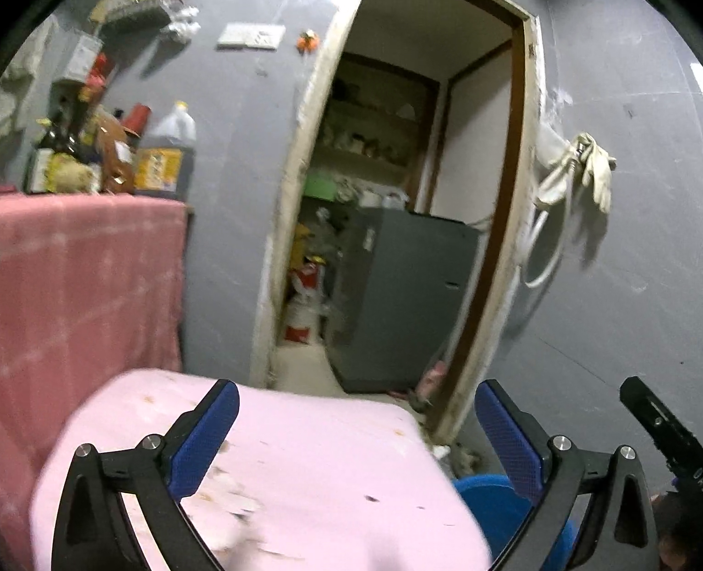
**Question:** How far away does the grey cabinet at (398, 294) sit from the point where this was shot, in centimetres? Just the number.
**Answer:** 114.9

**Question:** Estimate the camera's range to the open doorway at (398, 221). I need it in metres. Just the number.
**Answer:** 1.069

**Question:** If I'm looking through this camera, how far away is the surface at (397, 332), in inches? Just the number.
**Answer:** 47.0

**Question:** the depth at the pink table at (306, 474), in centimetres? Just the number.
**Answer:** 24.6

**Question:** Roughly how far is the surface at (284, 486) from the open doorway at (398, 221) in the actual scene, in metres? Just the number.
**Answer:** 0.991

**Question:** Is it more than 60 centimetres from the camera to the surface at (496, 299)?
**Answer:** yes

